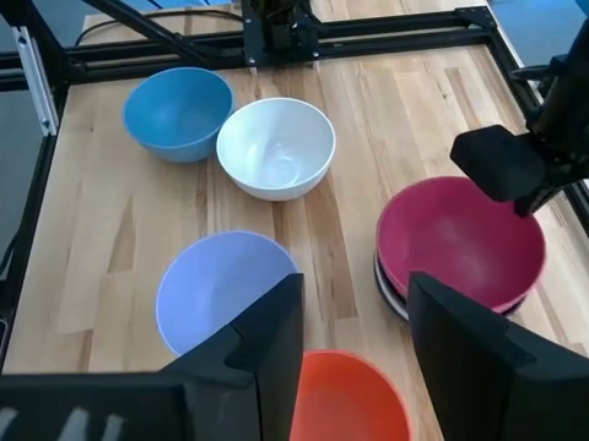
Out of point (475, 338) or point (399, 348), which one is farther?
point (399, 348)

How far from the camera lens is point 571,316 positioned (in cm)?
44.2

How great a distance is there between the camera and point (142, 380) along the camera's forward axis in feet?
0.12

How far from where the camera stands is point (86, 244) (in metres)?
0.54

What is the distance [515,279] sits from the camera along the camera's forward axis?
1.209 ft

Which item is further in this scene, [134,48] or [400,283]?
[134,48]

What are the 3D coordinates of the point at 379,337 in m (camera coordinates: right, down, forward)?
(0.098, 0.134, 0.448)

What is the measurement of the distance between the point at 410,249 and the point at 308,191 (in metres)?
0.18

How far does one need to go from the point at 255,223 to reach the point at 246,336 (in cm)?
46.7

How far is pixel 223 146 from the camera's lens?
1.695 feet

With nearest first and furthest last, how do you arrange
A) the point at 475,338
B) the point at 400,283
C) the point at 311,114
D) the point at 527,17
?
the point at 475,338 → the point at 400,283 → the point at 311,114 → the point at 527,17

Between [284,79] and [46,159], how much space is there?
385 mm

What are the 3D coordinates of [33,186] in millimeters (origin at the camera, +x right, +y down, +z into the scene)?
(-369, -48, 587)

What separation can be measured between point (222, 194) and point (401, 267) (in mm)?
270

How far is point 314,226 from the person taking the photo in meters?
0.53

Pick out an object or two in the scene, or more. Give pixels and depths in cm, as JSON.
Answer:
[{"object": "red bowl", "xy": [346, 392], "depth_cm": 39.4}, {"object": "blue bowl", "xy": [177, 110], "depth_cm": 60.5}]

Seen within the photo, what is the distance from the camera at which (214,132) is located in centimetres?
52.1

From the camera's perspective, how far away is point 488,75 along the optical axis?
650 millimetres
